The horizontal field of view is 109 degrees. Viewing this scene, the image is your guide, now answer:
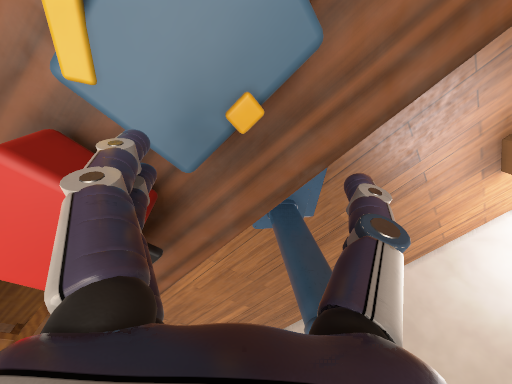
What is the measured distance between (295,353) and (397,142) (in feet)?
5.23

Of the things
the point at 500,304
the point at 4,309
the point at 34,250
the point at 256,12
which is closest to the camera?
the point at 256,12

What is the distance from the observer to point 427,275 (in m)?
2.04

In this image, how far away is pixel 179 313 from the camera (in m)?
2.05

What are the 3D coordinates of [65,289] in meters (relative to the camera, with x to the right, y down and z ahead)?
(-0.038, 0.020, 0.037)

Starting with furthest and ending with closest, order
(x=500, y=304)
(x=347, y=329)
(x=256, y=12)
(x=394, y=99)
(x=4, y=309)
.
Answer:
1. (x=500, y=304)
2. (x=4, y=309)
3. (x=394, y=99)
4. (x=256, y=12)
5. (x=347, y=329)

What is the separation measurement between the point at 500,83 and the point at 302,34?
1.85 metres

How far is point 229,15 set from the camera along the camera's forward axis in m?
0.13

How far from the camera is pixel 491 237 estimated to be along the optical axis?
1892 mm

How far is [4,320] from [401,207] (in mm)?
3549

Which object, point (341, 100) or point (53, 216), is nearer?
point (53, 216)

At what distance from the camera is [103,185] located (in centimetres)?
6.3

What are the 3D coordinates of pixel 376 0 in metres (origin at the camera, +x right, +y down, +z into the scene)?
(0.124, -0.197, 0.188)

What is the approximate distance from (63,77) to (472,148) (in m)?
2.18

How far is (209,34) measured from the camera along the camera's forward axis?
0.441 feet

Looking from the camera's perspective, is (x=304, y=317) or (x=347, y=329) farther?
(x=304, y=317)

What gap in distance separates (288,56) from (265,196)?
0.641ft

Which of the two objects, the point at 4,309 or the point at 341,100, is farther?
the point at 4,309

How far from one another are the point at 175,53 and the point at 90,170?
11.7 cm

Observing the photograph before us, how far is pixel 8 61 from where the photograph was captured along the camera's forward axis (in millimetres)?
172

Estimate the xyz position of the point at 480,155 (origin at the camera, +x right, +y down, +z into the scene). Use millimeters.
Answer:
(1752, -285, 1430)

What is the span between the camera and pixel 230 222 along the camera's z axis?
0.32 metres

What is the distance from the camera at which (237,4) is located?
12.8 cm
